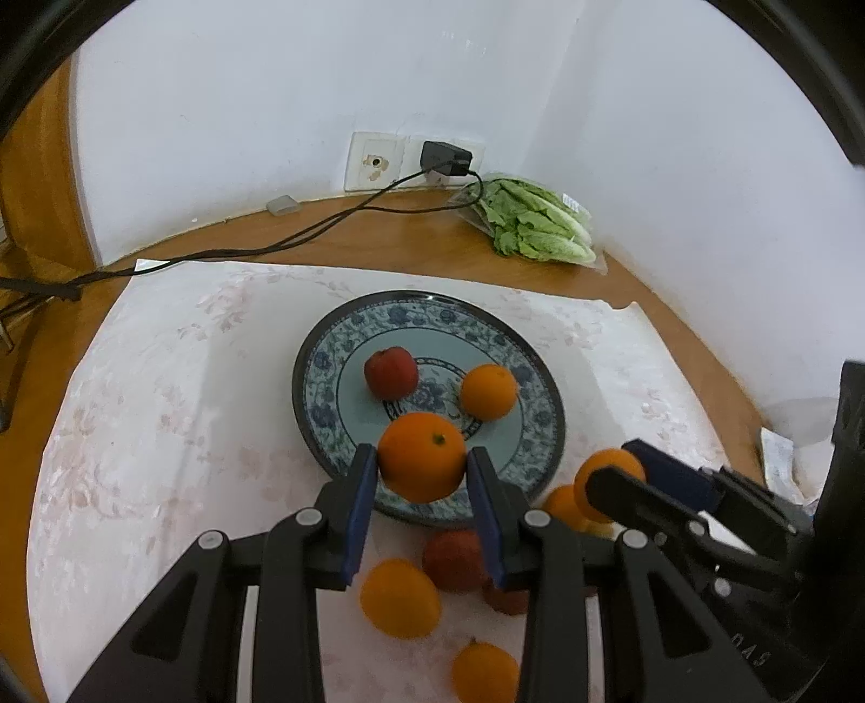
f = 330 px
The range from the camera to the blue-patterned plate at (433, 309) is 10 in.
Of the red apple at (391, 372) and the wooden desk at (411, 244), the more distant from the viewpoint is the wooden desk.
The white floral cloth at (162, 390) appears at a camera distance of 7 in.
